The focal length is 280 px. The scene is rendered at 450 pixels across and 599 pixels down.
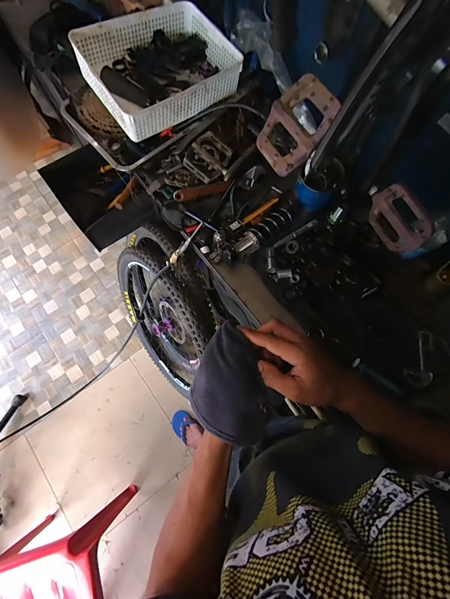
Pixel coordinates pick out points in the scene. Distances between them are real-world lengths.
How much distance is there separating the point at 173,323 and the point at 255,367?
0.842 meters

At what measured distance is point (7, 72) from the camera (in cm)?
156.7

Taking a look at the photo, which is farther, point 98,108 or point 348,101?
point 98,108

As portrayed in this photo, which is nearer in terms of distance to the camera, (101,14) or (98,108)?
(98,108)

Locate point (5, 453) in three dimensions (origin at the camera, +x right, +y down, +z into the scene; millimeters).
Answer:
(-1038, 730, 1311)

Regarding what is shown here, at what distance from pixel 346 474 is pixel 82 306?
1542mm

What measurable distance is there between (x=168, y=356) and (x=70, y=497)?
2.524 feet

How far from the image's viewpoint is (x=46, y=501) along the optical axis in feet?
4.258

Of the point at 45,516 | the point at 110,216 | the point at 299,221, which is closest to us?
the point at 299,221

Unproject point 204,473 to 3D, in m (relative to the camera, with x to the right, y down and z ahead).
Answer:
(-0.025, 0.221, 0.352)

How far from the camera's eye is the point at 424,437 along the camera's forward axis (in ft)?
1.158

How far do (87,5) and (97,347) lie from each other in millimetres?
1374

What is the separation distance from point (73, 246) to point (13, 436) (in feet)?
3.411

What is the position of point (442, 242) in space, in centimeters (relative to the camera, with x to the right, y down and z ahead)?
(43.5, -11.4, 55.3)

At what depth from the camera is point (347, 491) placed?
0.957 ft

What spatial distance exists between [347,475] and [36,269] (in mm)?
1819

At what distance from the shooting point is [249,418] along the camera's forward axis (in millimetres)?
367

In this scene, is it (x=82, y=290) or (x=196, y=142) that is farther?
(x=82, y=290)

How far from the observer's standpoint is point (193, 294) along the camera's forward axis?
902 mm

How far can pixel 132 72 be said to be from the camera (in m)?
0.672

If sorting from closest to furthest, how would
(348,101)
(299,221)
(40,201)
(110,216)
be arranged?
(348,101) < (299,221) < (110,216) < (40,201)

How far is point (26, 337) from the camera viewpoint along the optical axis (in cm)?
149.3

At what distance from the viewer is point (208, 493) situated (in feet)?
1.163
